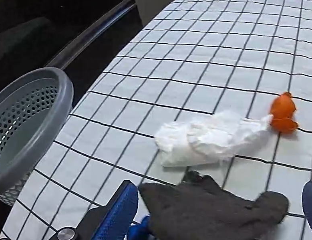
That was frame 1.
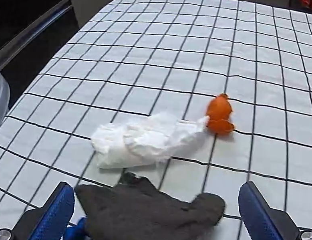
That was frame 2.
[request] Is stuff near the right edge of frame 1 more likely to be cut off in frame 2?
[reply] no
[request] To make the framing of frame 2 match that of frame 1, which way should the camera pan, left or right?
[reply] left
